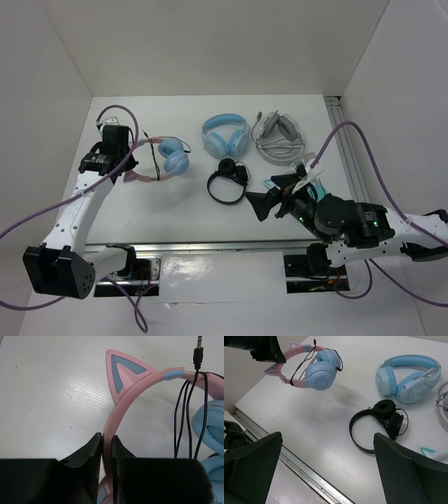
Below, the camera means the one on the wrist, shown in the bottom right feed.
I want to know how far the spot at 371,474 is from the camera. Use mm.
It's 452 mm away.
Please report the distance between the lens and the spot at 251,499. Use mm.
It's roughly 96 mm from the lens.
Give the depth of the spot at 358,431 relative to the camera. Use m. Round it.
About 0.53 m from the camera.
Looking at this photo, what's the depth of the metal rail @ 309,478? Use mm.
489 mm, roughly.
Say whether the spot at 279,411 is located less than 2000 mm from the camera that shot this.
Yes
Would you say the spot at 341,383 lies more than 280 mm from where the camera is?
Yes
